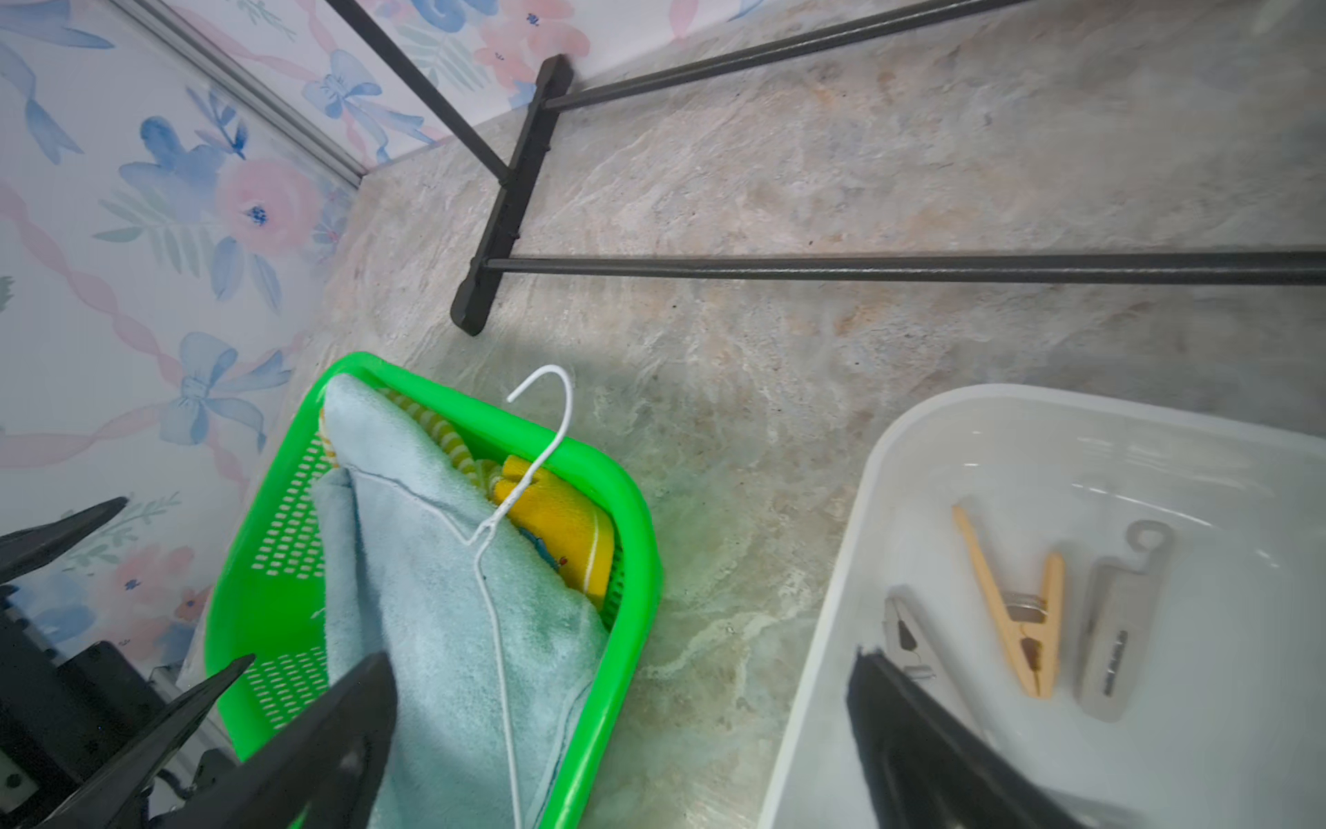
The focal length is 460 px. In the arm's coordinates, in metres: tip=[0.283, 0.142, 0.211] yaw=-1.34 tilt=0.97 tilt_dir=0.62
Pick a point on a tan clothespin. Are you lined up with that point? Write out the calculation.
Tan clothespin: pixel (1029, 617)
Spot straight below the gripper: (810, 648)
Error right in the image ~ 0.099 m
Error up in the image ~ 0.016 m
Image right, in the arm's axes = (cos(yaw), sin(yaw)) = (cos(-1.34), sin(-1.34)) = (0.229, -0.973)
Image up, in the arm's axes = (-sin(yaw), cos(yaw)) = (0.973, 0.229)
Move = error right * image right + error up * image up = 0.099 * (0.229, -0.973) + 0.016 * (0.973, 0.229) = (0.038, -0.093) m
New position = tip + move = (0.283, 0.142) + (0.038, -0.093) = (0.321, 0.049) m
Length of the move = sqrt(0.038**2 + (-0.093)**2) = 0.100 m
Lined up (within 0.02 m)? 0.100 >= 0.02, so no
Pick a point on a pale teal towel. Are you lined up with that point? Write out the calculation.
Pale teal towel: pixel (402, 591)
Spot straight below the gripper: (810, 648)
Error right in the image ~ -0.228 m
Error up in the image ~ 0.027 m
Image right, in the arm's axes = (cos(yaw), sin(yaw)) = (cos(-1.34), sin(-1.34)) = (0.229, -0.973)
Image up, in the arm's axes = (-sin(yaw), cos(yaw)) = (0.973, 0.229)
Move = error right * image right + error up * image up = -0.228 * (0.229, -0.973) + 0.027 * (0.973, 0.229) = (-0.026, 0.228) m
New position = tip + move = (0.283, 0.142) + (-0.026, 0.228) = (0.257, 0.370) m
Length of the move = sqrt((-0.026)**2 + 0.228**2) = 0.229 m
Lined up (within 0.02 m)? 0.229 >= 0.02, so no
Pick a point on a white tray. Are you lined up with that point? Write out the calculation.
White tray: pixel (1061, 464)
Spot straight below the gripper: (810, 648)
Error right in the image ~ 0.123 m
Error up in the image ~ 0.075 m
Image right, in the arm's axes = (cos(yaw), sin(yaw)) = (cos(-1.34), sin(-1.34)) = (0.229, -0.973)
Image up, in the arm's axes = (-sin(yaw), cos(yaw)) = (0.973, 0.229)
Move = error right * image right + error up * image up = 0.123 * (0.229, -0.973) + 0.075 * (0.973, 0.229) = (0.101, -0.103) m
New position = tip + move = (0.283, 0.142) + (0.101, -0.103) = (0.384, 0.039) m
Length of the move = sqrt(0.101**2 + (-0.103)**2) = 0.144 m
Lined up (within 0.02 m)? 0.144 >= 0.02, so no
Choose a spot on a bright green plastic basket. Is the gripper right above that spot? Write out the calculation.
Bright green plastic basket: pixel (264, 620)
Spot straight below the gripper: (810, 648)
Error right in the image ~ -0.429 m
Error up in the image ~ 0.009 m
Image right, in the arm's axes = (cos(yaw), sin(yaw)) = (cos(-1.34), sin(-1.34)) = (0.229, -0.973)
Image up, in the arm's axes = (-sin(yaw), cos(yaw)) = (0.973, 0.229)
Move = error right * image right + error up * image up = -0.429 * (0.229, -0.973) + 0.009 * (0.973, 0.229) = (-0.089, 0.419) m
New position = tip + move = (0.283, 0.142) + (-0.089, 0.419) = (0.194, 0.561) m
Length of the move = sqrt((-0.089)**2 + 0.419**2) = 0.428 m
Lined up (within 0.02 m)? 0.428 >= 0.02, so no
